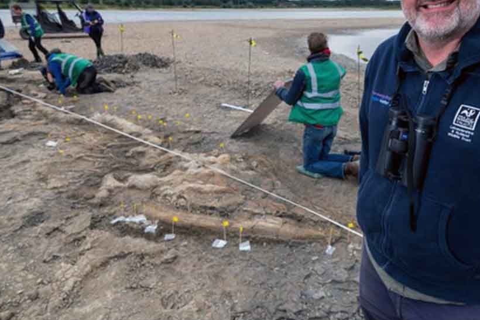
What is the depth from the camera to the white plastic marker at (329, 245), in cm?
341.2
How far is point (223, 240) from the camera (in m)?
3.494
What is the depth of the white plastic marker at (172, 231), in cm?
358.2
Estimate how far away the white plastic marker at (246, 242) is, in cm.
343.4
